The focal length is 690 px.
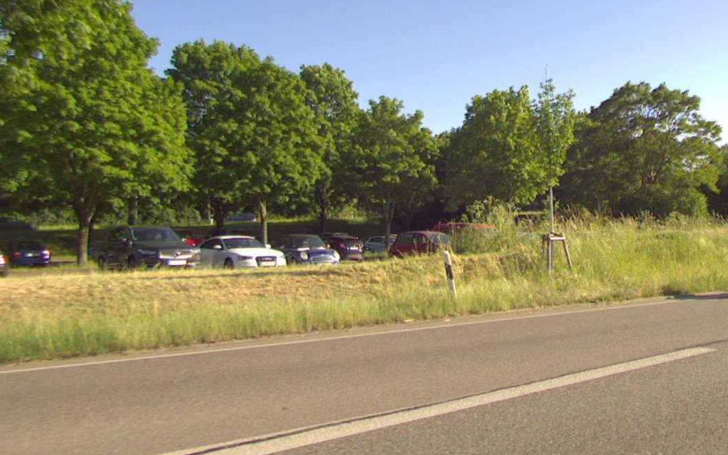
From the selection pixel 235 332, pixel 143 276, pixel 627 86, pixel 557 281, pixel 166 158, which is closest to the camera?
pixel 235 332

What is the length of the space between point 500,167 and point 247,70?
53.6ft

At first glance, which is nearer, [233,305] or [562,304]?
[233,305]

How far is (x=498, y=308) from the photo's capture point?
472 inches

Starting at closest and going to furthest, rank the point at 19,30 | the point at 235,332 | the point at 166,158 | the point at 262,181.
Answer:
the point at 235,332
the point at 19,30
the point at 166,158
the point at 262,181

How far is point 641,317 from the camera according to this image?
1068 centimetres

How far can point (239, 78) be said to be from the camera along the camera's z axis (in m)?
40.2

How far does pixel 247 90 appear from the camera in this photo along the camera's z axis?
41231mm

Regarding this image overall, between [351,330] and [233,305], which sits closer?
[351,330]

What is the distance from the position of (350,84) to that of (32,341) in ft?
182

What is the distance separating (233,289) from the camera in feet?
44.7

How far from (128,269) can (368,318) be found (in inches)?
354

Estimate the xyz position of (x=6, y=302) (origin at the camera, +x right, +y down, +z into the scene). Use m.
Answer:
(-5.78, 1.17, 12.17)

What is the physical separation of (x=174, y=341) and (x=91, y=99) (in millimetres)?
31447

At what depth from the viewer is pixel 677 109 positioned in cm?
6180

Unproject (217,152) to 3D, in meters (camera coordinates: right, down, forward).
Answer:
(-7.54, -3.81, 37.26)

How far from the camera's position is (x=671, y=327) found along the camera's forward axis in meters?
9.64

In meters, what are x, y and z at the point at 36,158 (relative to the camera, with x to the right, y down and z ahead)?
(-15.66, -3.27, 35.69)

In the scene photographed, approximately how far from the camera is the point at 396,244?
29.1 meters

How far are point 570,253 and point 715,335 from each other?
8141 mm

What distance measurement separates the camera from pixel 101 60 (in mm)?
33538

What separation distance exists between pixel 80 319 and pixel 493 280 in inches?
279
